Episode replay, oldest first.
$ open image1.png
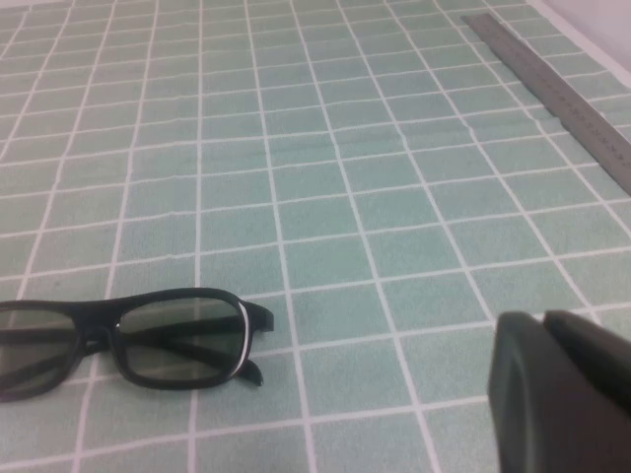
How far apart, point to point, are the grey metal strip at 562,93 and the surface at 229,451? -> 378 mm
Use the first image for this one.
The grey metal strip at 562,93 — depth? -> 471 mm
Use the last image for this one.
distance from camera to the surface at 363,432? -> 256 mm
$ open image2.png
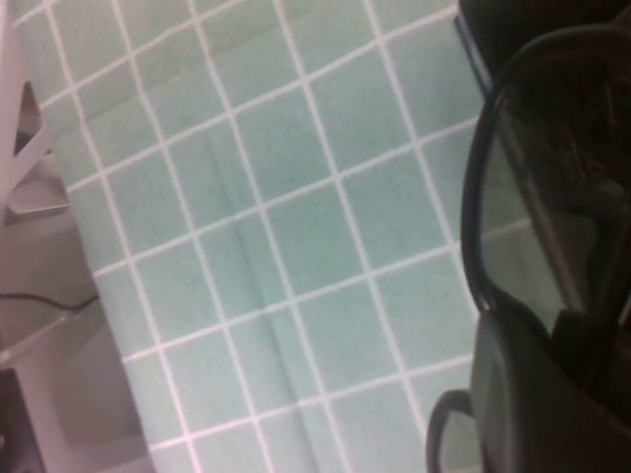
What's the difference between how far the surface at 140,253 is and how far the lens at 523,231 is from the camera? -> 58 mm
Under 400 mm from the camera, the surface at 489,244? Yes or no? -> Yes
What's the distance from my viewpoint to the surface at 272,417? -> 301 mm
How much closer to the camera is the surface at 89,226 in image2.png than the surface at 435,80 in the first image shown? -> 171 mm
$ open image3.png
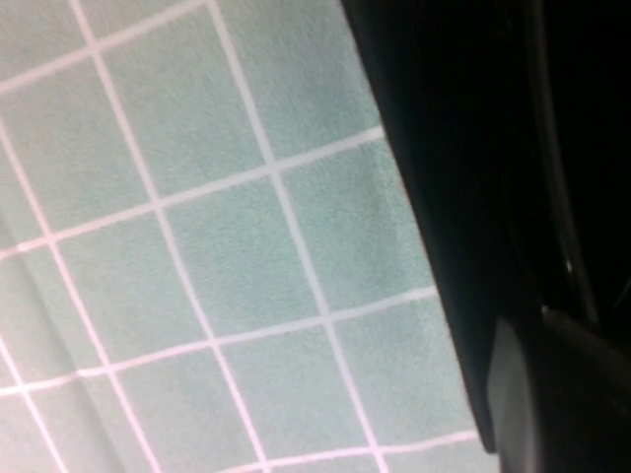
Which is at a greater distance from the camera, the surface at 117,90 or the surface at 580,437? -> The surface at 117,90
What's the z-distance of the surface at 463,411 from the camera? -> 184 mm
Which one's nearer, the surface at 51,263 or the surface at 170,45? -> The surface at 170,45
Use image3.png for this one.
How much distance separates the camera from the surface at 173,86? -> 174 mm
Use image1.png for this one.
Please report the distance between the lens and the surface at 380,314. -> 307 mm
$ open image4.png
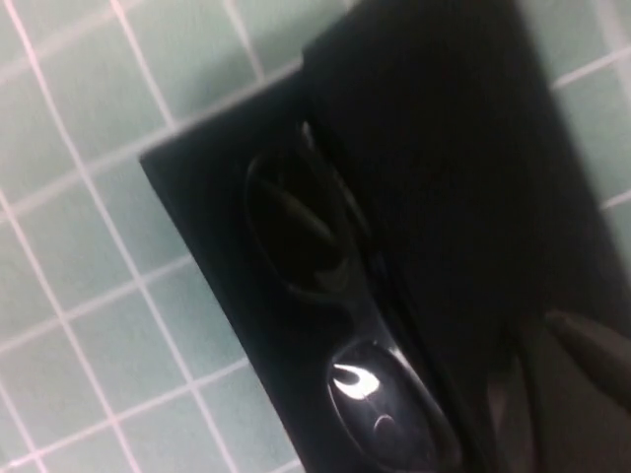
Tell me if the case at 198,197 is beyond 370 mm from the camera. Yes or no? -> No
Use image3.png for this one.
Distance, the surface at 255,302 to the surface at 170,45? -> 80 mm
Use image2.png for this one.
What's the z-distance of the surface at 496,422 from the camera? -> 110 mm
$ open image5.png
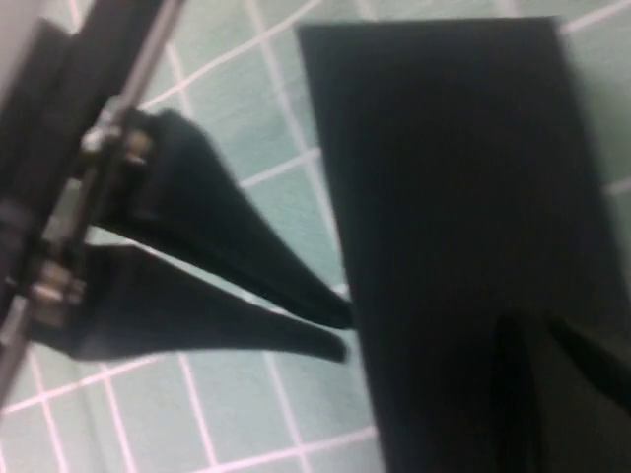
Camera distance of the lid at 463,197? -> 186 mm
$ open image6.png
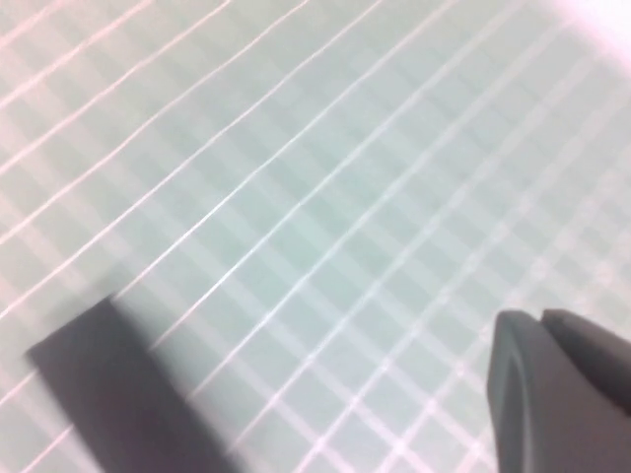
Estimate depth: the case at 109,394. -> 414 mm
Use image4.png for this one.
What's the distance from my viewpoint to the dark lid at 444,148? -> 215 mm
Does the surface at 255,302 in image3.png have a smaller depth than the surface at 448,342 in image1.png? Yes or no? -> Yes
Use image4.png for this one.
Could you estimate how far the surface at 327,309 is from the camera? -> 218 mm
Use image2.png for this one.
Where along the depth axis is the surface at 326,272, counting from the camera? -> 290 mm
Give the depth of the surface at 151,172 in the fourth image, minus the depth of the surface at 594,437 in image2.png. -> 170 mm
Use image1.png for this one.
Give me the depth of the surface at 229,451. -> 253 mm
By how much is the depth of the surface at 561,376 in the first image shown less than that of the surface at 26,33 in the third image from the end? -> 157 mm
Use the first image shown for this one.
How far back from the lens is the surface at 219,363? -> 287 mm
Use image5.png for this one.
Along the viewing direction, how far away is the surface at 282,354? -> 227 mm
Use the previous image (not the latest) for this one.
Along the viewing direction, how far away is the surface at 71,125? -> 127 mm
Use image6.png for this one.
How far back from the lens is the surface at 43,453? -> 418 mm
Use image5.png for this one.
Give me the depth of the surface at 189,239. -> 142 mm
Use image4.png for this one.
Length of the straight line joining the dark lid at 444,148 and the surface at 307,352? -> 89 mm
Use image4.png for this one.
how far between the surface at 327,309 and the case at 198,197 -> 65 mm
